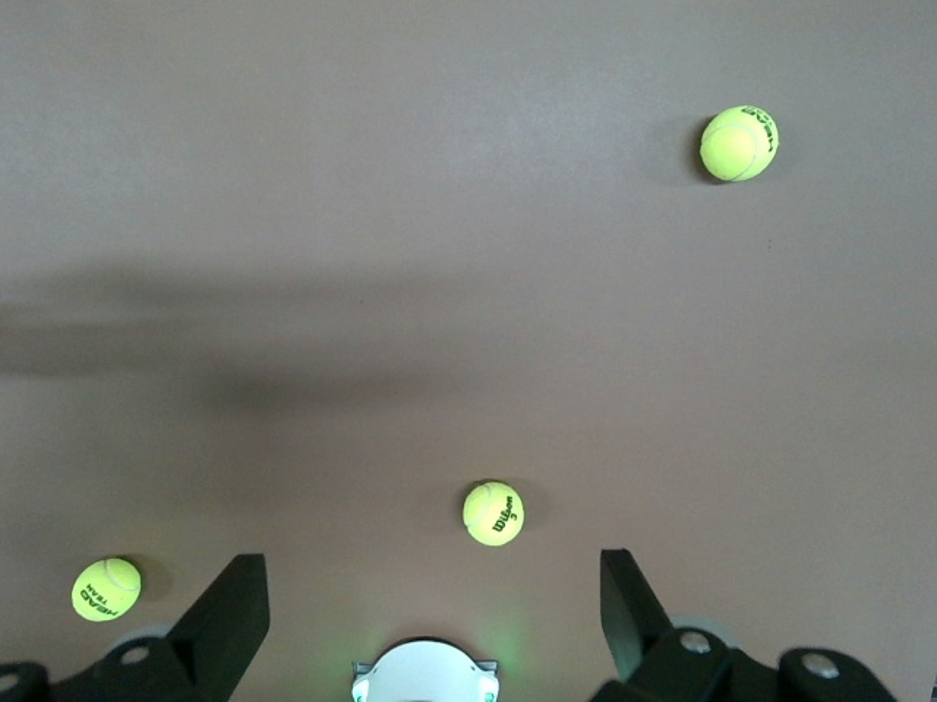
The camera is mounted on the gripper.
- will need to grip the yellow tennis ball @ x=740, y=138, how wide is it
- about 6.6 centimeters
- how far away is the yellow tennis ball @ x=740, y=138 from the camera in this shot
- about 50.9 centimeters
